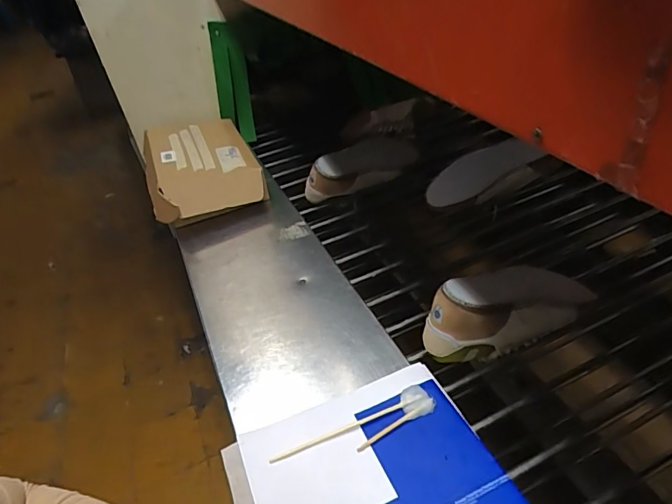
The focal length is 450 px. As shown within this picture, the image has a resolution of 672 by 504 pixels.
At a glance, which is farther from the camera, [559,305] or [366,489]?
[559,305]

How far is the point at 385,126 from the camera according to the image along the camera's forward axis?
1201mm

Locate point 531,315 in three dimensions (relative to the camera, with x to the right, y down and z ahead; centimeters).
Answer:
(26.0, 8.5, 60.4)

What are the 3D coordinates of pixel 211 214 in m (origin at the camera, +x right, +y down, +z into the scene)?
(-0.247, -0.074, 0.903)

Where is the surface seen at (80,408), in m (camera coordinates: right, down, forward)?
(-0.897, 0.549, 1.592)

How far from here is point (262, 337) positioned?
2.175ft

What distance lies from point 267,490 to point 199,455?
100.0cm

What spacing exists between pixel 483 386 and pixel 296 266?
1.447ft

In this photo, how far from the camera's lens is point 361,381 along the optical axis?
0.585 m

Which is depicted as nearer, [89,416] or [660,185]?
[660,185]

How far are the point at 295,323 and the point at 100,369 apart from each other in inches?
53.51

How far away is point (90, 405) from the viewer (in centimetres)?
159.8

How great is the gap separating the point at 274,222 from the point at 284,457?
50.9 centimetres

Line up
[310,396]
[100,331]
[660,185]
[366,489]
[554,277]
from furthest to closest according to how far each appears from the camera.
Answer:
[100,331] > [554,277] > [310,396] > [366,489] > [660,185]

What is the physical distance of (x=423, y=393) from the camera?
55.2 cm

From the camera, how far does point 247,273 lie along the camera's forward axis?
0.775 m

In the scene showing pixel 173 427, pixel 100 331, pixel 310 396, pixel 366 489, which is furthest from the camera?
pixel 100 331

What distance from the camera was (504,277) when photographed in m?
0.639

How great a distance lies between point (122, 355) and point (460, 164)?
4.775 feet

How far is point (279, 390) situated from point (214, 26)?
0.777m

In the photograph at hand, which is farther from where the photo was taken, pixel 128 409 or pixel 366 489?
pixel 128 409

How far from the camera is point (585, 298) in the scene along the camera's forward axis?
66.5 centimetres

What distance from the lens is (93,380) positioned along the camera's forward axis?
1.671m
